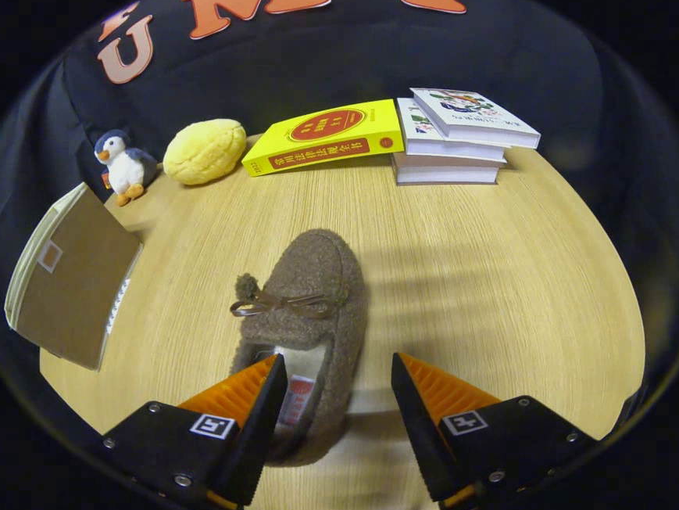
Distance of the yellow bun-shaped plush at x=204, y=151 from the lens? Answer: 0.371 meters
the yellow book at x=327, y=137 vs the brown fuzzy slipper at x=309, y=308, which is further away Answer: The yellow book
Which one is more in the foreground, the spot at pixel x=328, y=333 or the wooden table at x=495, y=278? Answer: The spot at pixel x=328, y=333
